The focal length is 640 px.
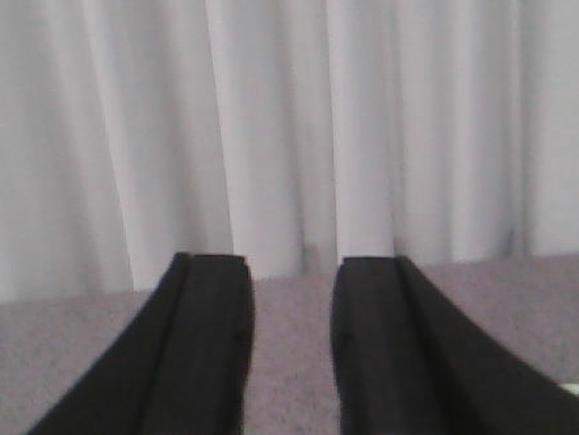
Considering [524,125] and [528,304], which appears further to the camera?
[524,125]

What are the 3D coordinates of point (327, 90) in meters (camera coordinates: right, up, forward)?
(0.042, 0.140, 0.700)

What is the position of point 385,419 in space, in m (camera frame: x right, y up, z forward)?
(0.012, -0.024, 0.081)

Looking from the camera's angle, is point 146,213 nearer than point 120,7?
No

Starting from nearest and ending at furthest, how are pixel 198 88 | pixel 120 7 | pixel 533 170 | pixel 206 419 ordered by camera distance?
pixel 206 419
pixel 120 7
pixel 198 88
pixel 533 170

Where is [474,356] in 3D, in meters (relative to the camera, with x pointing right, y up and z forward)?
(0.023, -0.017, 0.083)

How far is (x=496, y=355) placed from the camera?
8.3cm

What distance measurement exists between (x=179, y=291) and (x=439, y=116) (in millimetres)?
655

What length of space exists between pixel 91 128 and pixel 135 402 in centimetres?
70.8

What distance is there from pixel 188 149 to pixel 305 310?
0.229 m

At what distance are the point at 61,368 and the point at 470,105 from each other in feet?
1.631

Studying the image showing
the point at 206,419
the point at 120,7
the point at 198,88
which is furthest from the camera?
the point at 198,88

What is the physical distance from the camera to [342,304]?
4.14 inches

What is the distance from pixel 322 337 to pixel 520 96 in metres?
0.356

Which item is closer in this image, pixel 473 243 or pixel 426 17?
pixel 426 17

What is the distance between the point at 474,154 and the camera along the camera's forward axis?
712mm

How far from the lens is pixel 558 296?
0.686 meters

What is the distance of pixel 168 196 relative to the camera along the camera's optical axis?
2.482 ft

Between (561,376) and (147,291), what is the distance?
1.487 ft

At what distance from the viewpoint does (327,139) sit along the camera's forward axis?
28.64 inches

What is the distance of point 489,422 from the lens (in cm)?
7.0

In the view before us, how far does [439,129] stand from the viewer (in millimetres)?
724

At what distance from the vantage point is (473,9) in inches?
25.69
